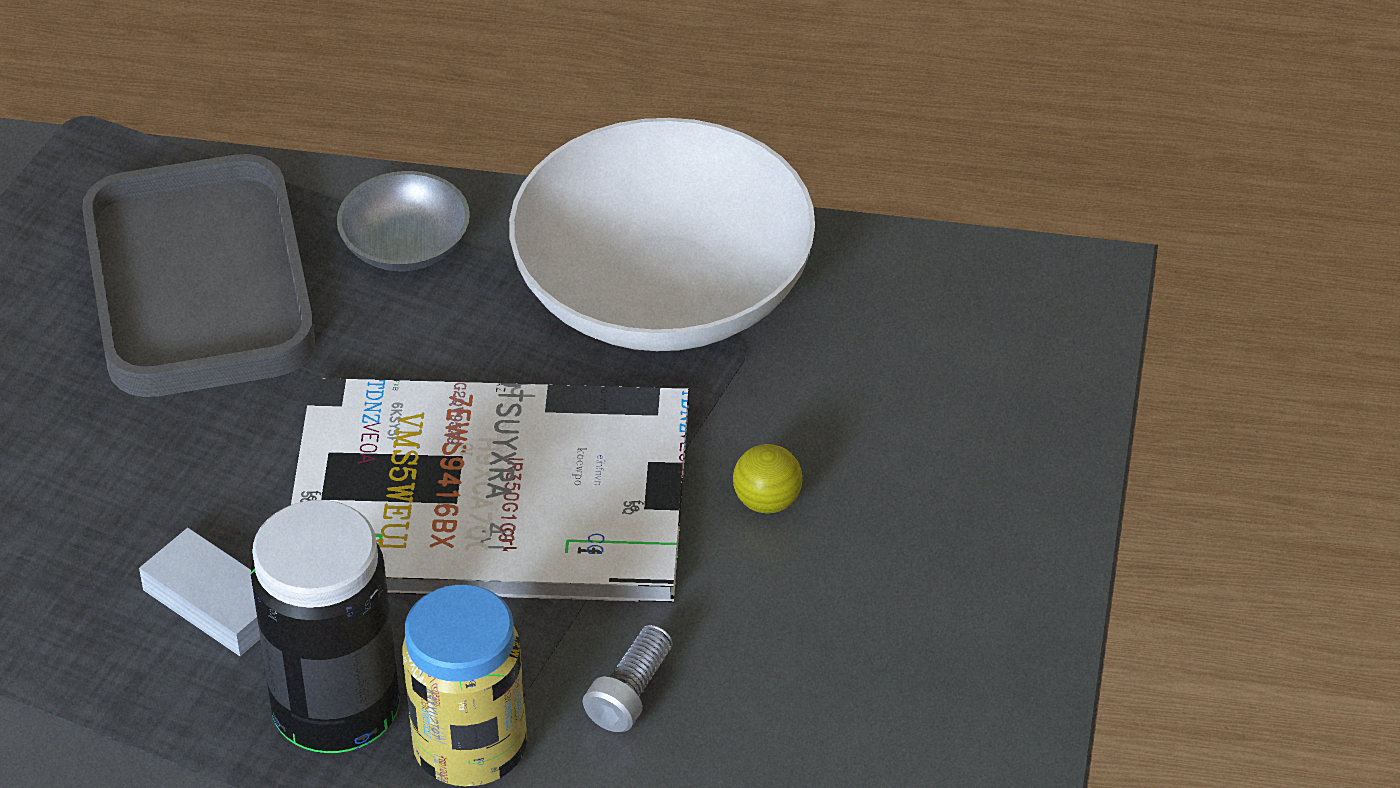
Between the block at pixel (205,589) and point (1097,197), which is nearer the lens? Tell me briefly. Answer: Looks like the block at pixel (205,589).
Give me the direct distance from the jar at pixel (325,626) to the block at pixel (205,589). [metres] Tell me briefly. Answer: It's about 0.16 m.
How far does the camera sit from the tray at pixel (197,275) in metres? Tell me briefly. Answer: Its depth is about 2.38 m.
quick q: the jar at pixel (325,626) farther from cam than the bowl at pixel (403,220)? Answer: Nope
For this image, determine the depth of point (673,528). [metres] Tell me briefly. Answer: Maybe 2.22 m.
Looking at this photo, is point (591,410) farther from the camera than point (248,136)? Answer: Nope
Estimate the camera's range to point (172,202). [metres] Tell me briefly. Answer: The camera is 2.42 m from point (172,202).
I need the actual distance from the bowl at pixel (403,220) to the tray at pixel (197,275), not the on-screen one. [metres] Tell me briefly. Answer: It comes to 0.13 m.
